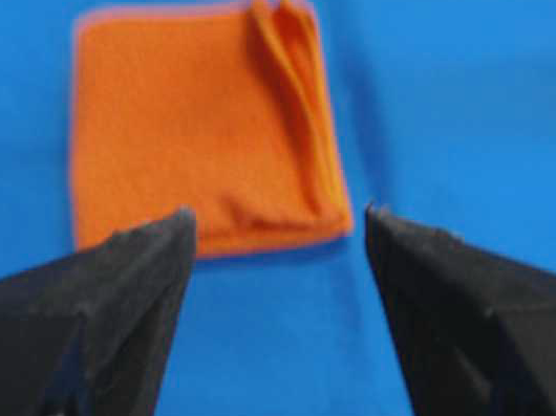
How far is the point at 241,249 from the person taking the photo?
34.0cm

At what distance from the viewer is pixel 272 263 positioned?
342 millimetres

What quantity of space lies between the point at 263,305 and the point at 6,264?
0.14 metres

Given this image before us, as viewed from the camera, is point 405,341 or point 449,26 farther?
point 449,26

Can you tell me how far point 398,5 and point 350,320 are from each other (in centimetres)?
20.0

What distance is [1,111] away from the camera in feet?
1.27

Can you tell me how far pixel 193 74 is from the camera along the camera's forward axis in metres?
0.38

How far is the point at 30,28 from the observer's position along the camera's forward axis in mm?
411

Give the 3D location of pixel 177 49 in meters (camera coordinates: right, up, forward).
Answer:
(-0.058, 0.093, 0.387)

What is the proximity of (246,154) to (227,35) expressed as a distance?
0.08 meters

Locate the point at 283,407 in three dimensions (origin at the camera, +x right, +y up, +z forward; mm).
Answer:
(3, -93, 313)

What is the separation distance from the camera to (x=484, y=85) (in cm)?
38.4

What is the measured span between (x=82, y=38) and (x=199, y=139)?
9.9 centimetres

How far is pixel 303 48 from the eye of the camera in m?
0.38

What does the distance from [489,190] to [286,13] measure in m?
0.15

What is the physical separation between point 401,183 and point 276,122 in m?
0.07

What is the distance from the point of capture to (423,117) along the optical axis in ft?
1.23

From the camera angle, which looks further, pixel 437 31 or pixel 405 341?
pixel 437 31

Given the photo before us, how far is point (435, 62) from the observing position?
0.39 meters

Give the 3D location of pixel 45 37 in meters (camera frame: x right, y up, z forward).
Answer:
(-0.144, 0.106, 0.408)
